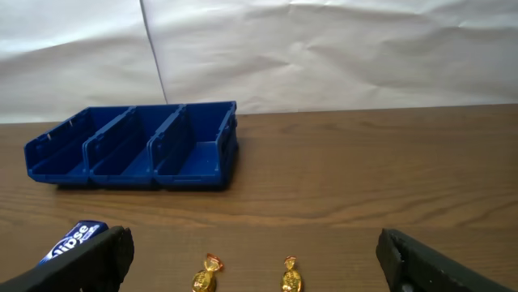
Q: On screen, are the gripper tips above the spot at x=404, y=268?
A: yes
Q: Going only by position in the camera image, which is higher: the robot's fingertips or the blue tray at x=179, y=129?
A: the blue tray at x=179, y=129
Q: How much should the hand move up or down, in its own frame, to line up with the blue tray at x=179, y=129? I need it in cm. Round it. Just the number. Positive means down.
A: 11
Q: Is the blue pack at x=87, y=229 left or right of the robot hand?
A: left
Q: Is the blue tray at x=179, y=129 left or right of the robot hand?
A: left
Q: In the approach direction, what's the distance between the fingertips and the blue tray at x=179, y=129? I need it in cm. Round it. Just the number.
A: 33
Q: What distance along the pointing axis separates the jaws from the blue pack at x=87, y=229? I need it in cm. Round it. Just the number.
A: 15
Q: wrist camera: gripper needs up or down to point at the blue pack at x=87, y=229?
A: down
